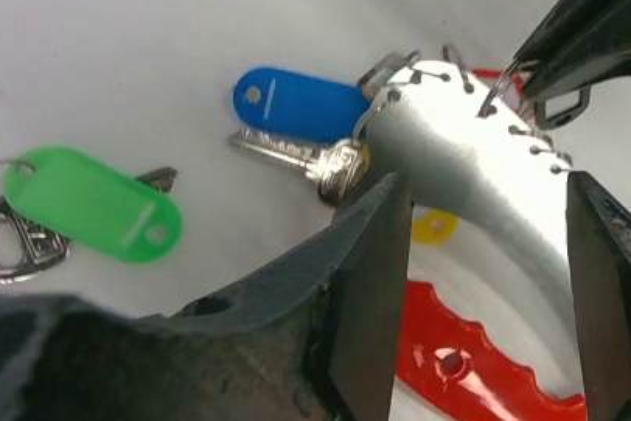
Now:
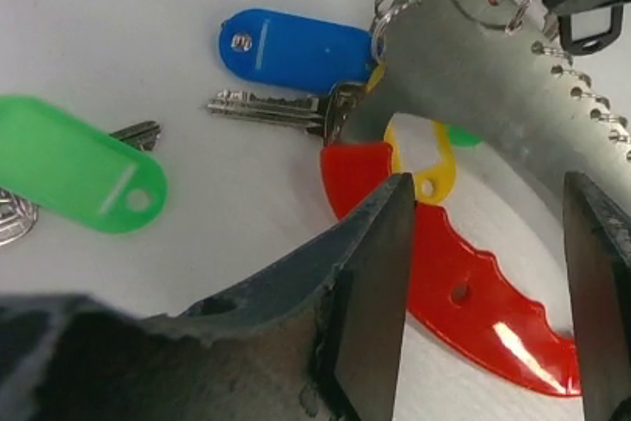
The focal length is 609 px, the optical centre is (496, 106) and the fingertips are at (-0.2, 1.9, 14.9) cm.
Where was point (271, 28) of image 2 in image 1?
[278, 84]
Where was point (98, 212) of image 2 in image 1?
[121, 244]
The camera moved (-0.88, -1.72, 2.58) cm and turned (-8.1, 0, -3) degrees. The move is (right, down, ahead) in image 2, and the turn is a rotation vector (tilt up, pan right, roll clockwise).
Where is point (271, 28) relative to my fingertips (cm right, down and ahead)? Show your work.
Match in image 1: (278, 84)
Lens distortion: small
Without the rotation = (278, 84) rotated by (8.1, 0, 3) degrees = (278, -15)
Parallax in y = -15 - 28 = -43 px
Pixels from centre = -15 - 106 = -121 px
Depth = (focal length · move down - pixels from centre · move ahead) / parallax = (609 · (-1.72) - (-121) · 2.58) / (-43) = (-1047.48 - (-312.18)) / (-43) = -735.3 / (-43) = 17.1 cm
Right of the camera = (x - centre x) · depth / focal length = (271 - 496) · 17.1 / 609 = -6.3 cm
Down from the camera = (y - centre y) · depth / focal length = (28 - 106) · 17.1 / 609 = -2.2 cm
Offset = (right, down, depth) - fingertips = (-6.3, -2.2, 17.1) - (-0.2, 1.9, 14.9) = (-6.1, -4.1, 2.2) cm
Between the fingers? no
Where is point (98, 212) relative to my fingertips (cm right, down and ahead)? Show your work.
Match in image 1: (121, 244)
Lens distortion: small
Without the rotation = (121, 244) rotated by (8.1, 0, 3) degrees = (124, 137)
Parallax in y = 137 - 212 = -75 px
Pixels from centre = 137 - 106 = 31 px
Depth = (focal length · move down - pixels from centre · move ahead) / parallax = (609 · (-1.72) - 31 · 2.58) / (-75) = (-1047.48 - 79.98) / (-75) = -1127.46 / (-75) = 15.0 cm
Right of the camera = (x - centre x) · depth / focal length = (98 - 496) · 15.0 / 609 = -9.8 cm
Down from the camera = (y - centre y) · depth / focal length = (212 - 106) · 15.0 / 609 = 2.6 cm
Offset = (right, down, depth) - fingertips = (-9.8, 2.6, 15.0) - (-0.2, 1.9, 14.9) = (-9.6, 0.7, 0.1) cm
Between the fingers? no
